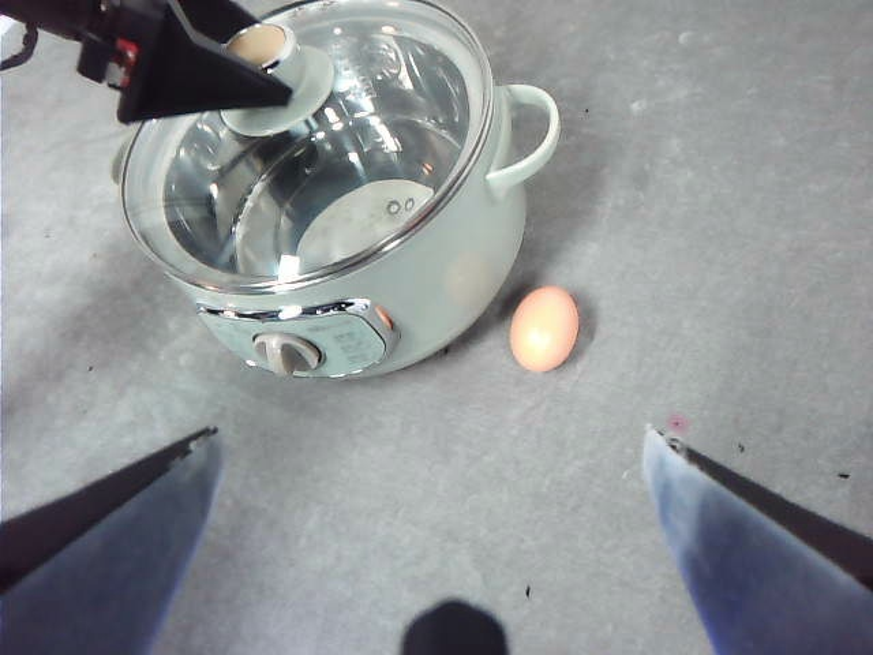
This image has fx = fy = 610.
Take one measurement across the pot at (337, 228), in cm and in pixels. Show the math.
Physical span ≈ 22.6 cm
Edge pixels: (200, 317), (489, 66)
Apparent span = sqrt((489 - 200)^2 + (317 - 66)^2) = 383 px
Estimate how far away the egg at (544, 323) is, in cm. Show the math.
Physical span ≈ 5.5 cm
Edge pixels: (544, 287), (544, 370)
Apparent span = 370 - 287 = 83 px
Distance = focal length * physical span / apparent span = 610 * 5.5 / 83 = 40.4 cm
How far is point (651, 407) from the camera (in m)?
0.383
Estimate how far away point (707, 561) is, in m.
0.109
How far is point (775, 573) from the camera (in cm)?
9.2
